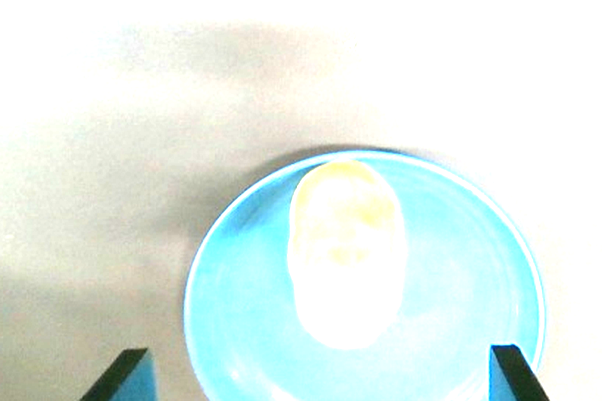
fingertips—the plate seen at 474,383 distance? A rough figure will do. roughly 20 cm
